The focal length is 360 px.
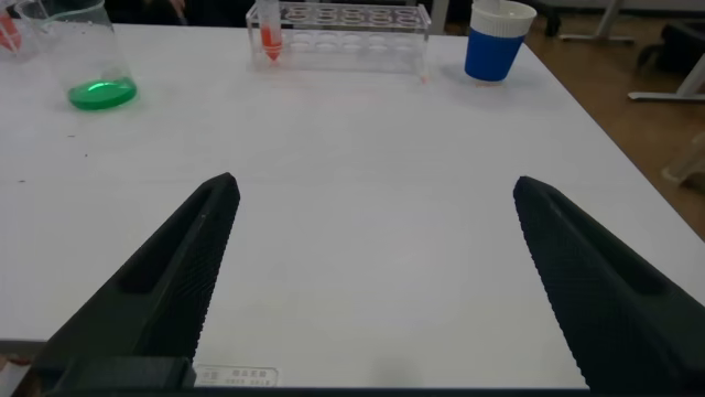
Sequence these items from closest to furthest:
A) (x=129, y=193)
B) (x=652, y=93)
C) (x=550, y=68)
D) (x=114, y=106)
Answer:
(x=129, y=193) < (x=114, y=106) < (x=652, y=93) < (x=550, y=68)

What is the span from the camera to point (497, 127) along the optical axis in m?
0.42

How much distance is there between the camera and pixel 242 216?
0.31m

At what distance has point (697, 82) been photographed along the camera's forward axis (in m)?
1.89

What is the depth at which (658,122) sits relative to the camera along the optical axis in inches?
71.84

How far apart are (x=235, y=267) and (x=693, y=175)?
1971mm

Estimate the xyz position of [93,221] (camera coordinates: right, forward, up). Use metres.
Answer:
(-0.216, 0.298, -0.016)

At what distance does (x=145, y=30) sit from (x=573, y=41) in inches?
118.30

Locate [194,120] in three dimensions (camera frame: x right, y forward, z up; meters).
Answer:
(-0.179, 0.412, 0.094)

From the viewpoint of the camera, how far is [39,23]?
348mm

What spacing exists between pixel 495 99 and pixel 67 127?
51.1 centimetres

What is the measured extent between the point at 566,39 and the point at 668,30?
59.7 cm

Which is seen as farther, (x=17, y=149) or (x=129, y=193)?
(x=17, y=149)

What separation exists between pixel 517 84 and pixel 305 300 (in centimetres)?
43.0

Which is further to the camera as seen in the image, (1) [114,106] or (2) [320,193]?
(1) [114,106]

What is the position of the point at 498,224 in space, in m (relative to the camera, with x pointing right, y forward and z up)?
(0.129, 0.310, -0.019)

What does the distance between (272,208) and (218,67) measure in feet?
0.99

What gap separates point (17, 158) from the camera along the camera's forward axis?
0.35 m

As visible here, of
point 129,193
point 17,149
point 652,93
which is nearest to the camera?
point 129,193

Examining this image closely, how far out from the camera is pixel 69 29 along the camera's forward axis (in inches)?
14.03

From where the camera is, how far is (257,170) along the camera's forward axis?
35.2cm

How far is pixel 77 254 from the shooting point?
0.27m
